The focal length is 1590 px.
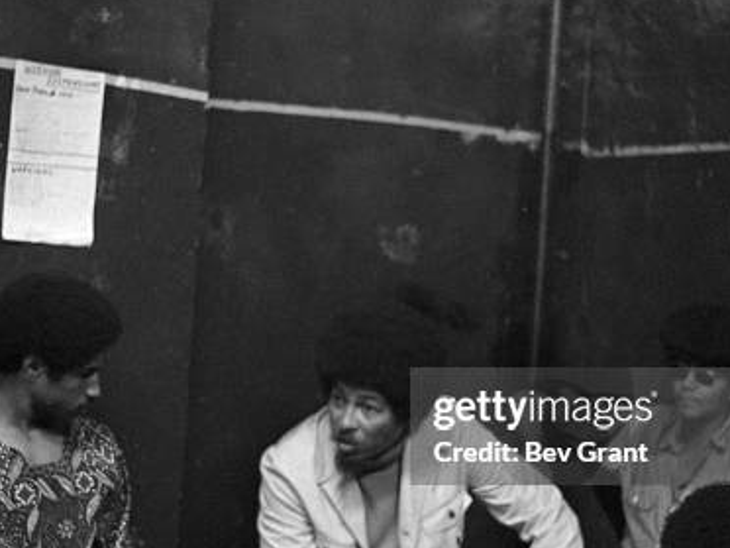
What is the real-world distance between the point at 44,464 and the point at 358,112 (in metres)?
1.73

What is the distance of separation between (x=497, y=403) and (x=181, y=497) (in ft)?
3.20

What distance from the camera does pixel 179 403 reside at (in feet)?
14.4

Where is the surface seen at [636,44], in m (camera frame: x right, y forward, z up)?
(0.85, 4.98, 0.71)

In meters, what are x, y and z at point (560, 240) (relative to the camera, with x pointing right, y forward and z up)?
(0.63, 5.20, 0.11)

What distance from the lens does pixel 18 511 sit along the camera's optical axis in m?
3.66

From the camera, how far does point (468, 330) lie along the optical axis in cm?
515

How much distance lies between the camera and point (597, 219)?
5.07 meters

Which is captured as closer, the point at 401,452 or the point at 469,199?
the point at 401,452

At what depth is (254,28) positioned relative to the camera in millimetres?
4824

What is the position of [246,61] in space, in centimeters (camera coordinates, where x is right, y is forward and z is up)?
(-36, 481, 64)

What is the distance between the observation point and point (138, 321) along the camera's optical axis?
4299 millimetres

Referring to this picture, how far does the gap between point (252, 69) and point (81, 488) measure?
157cm

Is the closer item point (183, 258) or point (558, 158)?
point (183, 258)

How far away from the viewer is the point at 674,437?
4.23 m

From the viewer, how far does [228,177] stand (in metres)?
4.80

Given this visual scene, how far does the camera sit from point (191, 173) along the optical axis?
4.38 m

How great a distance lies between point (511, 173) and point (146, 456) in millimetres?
1606

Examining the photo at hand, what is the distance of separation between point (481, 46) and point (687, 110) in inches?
29.3

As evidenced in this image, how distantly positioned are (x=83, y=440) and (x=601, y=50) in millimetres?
2221

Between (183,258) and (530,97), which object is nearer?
(183,258)
